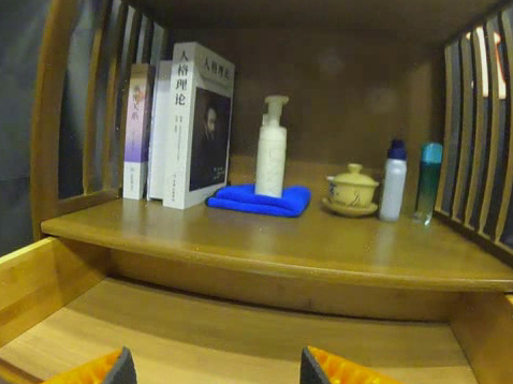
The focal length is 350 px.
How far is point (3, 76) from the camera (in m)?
0.804
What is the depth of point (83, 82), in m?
0.949
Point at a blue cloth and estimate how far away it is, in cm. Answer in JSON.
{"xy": [234, 198], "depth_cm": 51.0}
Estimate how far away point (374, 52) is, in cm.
55.3
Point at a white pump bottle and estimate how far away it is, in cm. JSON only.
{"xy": [273, 134], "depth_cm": 52.9}
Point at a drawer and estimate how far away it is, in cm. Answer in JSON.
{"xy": [43, 308], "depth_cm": 34.4}
